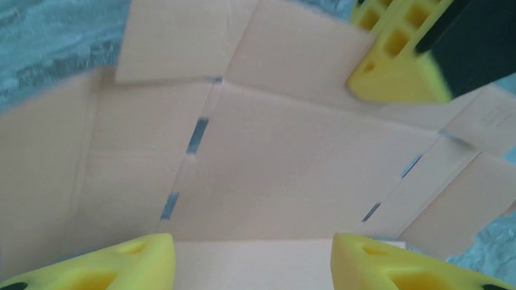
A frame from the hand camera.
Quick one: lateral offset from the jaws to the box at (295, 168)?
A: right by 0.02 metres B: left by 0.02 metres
A: right by 0.02 metres
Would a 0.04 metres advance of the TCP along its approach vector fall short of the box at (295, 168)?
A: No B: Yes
B: Yes
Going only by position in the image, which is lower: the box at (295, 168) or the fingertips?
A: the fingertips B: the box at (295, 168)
A: the fingertips
